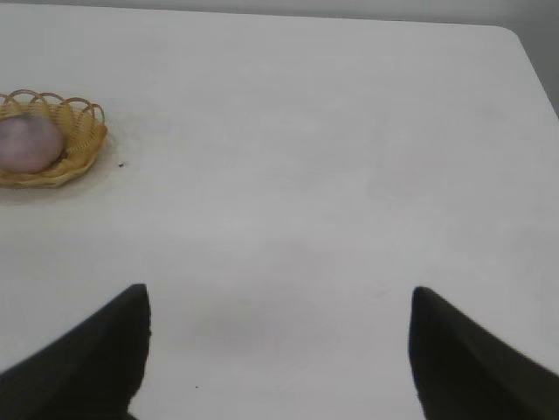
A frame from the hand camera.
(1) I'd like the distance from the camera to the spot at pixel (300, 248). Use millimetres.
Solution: 391 mm
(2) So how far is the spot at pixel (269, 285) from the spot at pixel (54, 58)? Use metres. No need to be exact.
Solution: 0.43 m
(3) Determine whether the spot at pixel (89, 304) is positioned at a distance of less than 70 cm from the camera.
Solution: Yes
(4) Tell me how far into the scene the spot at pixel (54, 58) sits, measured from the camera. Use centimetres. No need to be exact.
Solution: 57 cm
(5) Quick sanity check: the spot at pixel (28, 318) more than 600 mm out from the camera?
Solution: No
